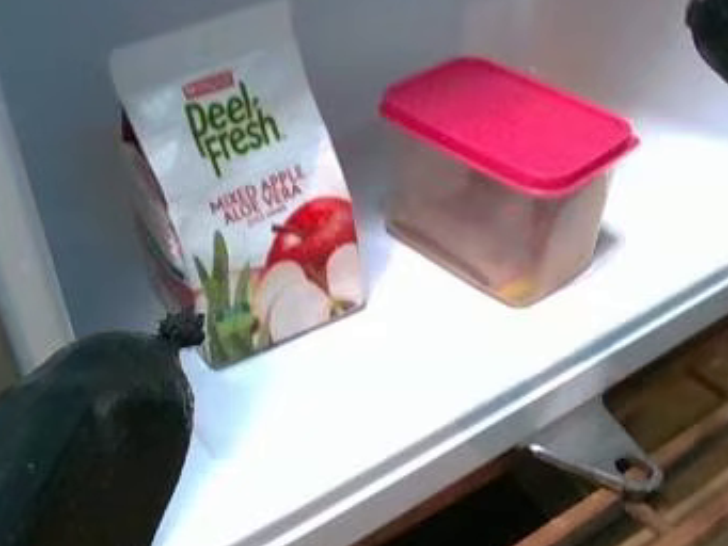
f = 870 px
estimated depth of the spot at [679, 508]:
32.7 cm
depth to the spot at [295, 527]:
27.5 cm
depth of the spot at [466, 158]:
33.2 cm
